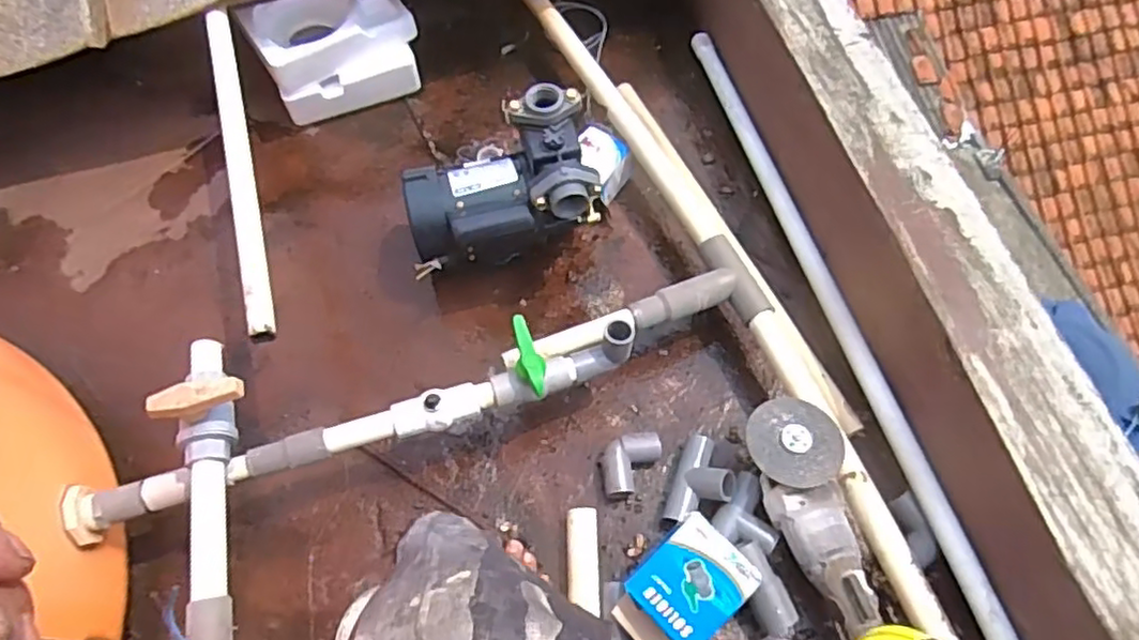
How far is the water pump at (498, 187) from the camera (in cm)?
86.3
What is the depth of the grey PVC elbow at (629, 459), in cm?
79.0
